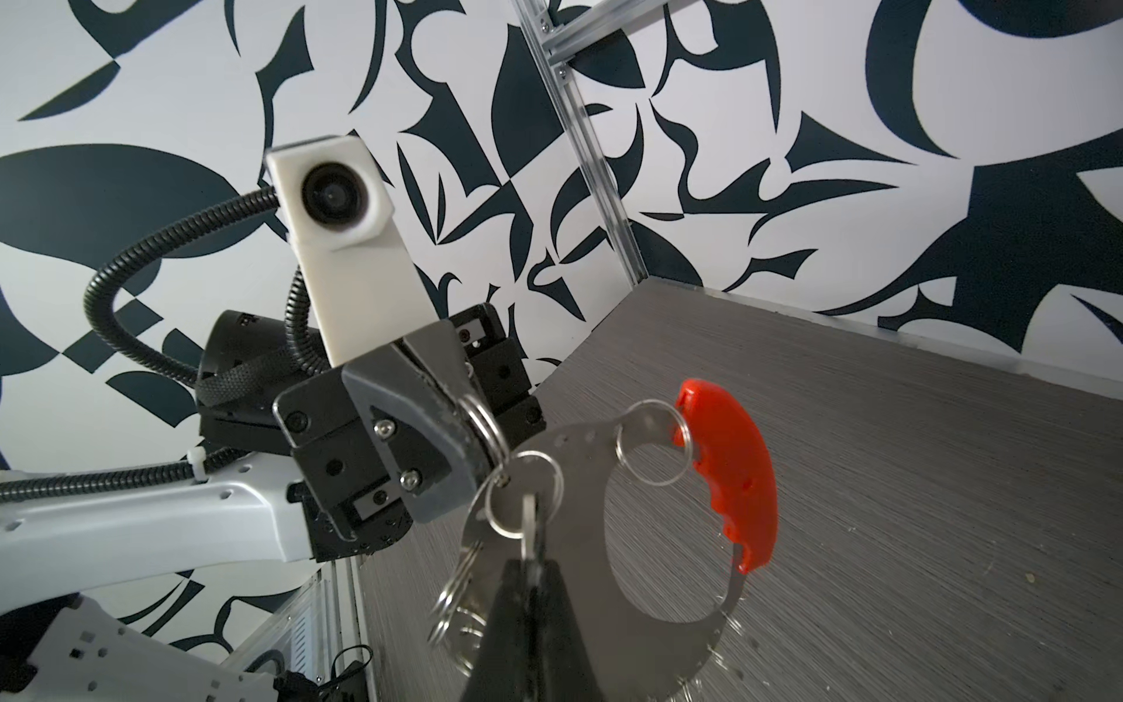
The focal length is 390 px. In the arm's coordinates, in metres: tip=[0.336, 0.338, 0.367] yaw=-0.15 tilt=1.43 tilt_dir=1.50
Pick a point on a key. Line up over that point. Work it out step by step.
Key: pixel (530, 539)
Spot straight below the gripper: below the picture
Error right in the picture: about 0.001 m
Error up in the picture: about 0.007 m
Picture right, in the arm's axes = (cos(yaw), sin(yaw)) = (cos(-0.15), sin(-0.15)) = (0.989, -0.149)
Picture up, in the arm's axes = (-sin(yaw), cos(yaw)) = (0.149, 0.989)
Move = error right * picture right + error up * picture up = 0.001 * (0.989, -0.149) + 0.007 * (0.149, 0.989) = (0.002, 0.007) m
Goal = tip + move = (0.336, 0.338) + (0.002, 0.007) = (0.338, 0.345) m
Length of the move = sqrt(0.002^2 + 0.007^2) = 0.007 m
Lined up already (within 0.02 m)? 0.007 < 0.02, so yes
